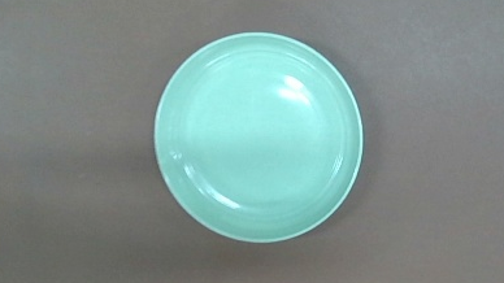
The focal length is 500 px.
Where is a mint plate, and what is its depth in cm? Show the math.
Position in the image: (260, 136)
Opposite edges: (153, 137), (363, 137)
Size in the image = 363 − 153 = 210 px
True size ≈ 20.3 cm
Depth = focal length × true size / size in the image = 500 × 20.3 / 210 = 48.3 cm
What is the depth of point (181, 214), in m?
0.522
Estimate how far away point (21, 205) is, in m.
0.523
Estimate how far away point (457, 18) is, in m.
0.470
